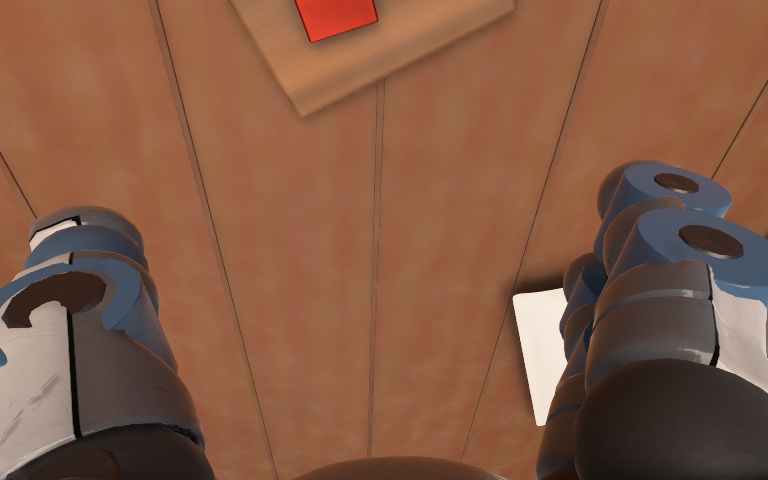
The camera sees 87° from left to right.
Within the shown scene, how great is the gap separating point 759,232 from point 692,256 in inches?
19.42

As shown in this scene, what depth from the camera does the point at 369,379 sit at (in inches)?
21.22

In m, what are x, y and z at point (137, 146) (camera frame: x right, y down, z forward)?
(-0.206, -0.078, 0.338)

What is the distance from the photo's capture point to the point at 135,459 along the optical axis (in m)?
0.051

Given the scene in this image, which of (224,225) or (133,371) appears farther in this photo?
(224,225)

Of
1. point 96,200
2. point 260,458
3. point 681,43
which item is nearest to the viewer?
point 681,43

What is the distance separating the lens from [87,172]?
0.349 metres

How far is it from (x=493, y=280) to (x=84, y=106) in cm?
40.7

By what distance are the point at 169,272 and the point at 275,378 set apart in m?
0.203

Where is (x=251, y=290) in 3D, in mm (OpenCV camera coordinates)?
(-144, 55, 438)

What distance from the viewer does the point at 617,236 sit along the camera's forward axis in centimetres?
8.5

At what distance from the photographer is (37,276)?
7.6 centimetres

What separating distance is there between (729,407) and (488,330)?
46.8 cm

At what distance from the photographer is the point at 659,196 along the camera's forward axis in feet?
0.279

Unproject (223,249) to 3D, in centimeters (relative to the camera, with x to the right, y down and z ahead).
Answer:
(-16.1, 1.0, 40.4)

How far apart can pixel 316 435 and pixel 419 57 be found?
55.6cm

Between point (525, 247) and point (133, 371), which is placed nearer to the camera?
point (133, 371)

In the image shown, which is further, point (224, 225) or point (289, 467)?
point (289, 467)

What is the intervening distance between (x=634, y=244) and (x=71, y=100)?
1.283ft

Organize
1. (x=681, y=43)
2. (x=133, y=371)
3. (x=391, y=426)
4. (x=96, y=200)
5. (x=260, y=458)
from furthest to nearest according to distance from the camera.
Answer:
(x=260, y=458) > (x=391, y=426) > (x=96, y=200) > (x=681, y=43) > (x=133, y=371)

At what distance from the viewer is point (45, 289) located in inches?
2.83

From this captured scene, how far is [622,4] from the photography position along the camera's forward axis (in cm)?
29.2

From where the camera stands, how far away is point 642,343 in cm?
5.5
